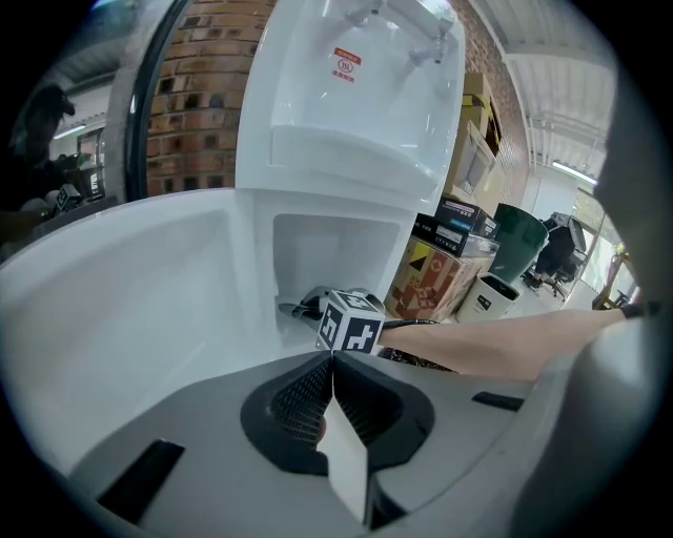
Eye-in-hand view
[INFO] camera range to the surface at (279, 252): 36.6 cm.
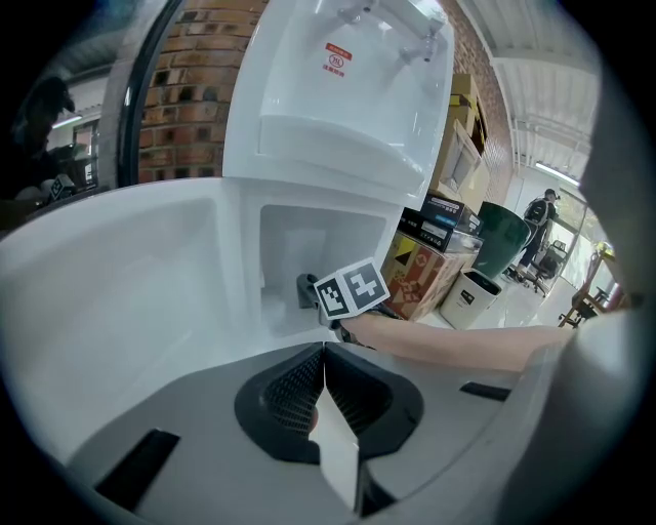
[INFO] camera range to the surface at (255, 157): 11.3 cm.
